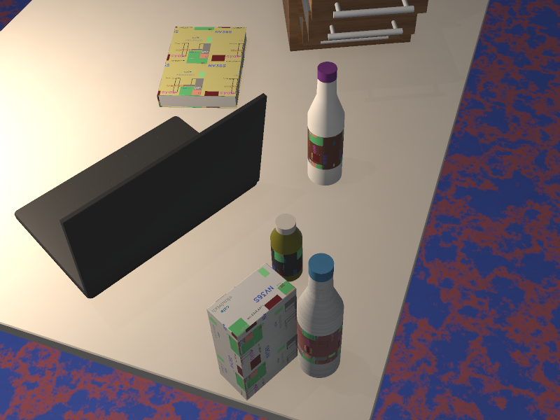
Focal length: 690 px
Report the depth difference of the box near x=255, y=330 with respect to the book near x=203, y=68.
Roughly -0.53 m.

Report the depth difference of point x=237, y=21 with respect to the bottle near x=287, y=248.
Roughly 0.52 m.

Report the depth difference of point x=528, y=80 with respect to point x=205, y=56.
Roughly 1.38 m.

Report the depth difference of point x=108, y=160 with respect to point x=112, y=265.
Roughly 0.20 m.

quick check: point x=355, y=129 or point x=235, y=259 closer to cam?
Point x=235, y=259.

